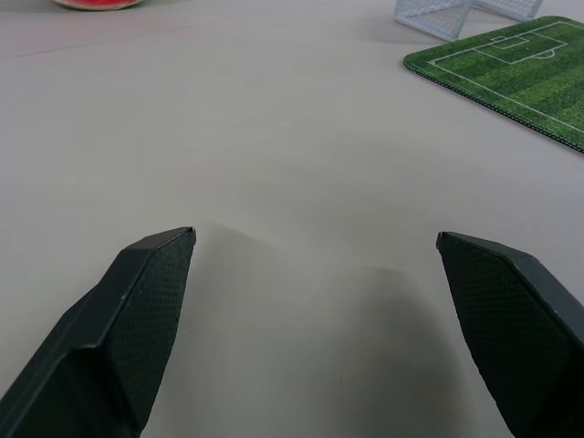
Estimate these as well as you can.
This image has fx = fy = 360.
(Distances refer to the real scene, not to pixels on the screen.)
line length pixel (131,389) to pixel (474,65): 256 mm
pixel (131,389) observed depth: 62 mm
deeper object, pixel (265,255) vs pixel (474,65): pixel (474,65)
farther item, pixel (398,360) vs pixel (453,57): pixel (453,57)
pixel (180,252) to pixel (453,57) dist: 229 mm
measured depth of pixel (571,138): 170 mm
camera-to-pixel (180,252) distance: 88 mm
